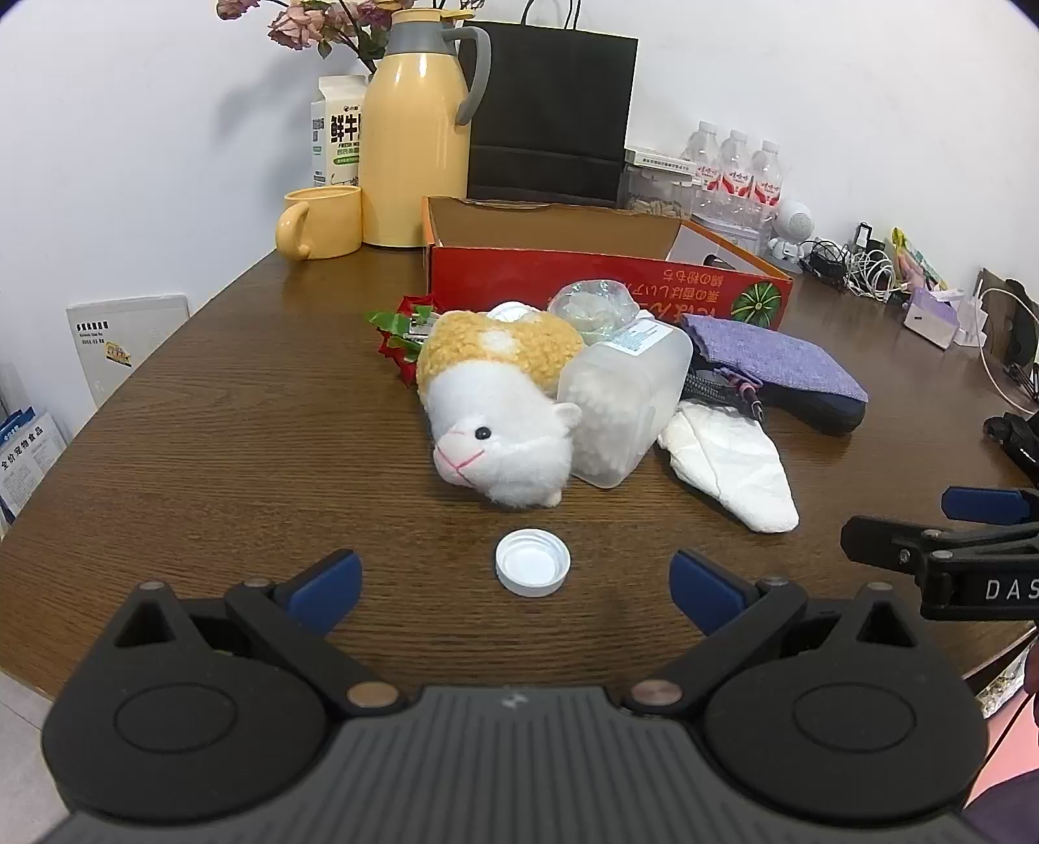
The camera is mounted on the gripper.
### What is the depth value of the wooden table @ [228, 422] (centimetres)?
25.4 centimetres or so.

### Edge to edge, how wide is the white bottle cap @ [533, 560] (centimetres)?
It's about 3.1 centimetres across.

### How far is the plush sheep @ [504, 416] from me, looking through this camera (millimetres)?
Roughly 204 millimetres from the viewpoint.

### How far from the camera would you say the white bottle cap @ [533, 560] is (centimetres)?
I'd estimate 19.1 centimetres.

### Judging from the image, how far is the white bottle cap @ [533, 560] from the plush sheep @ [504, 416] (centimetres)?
Roughly 6.1 centimetres in a straight line.

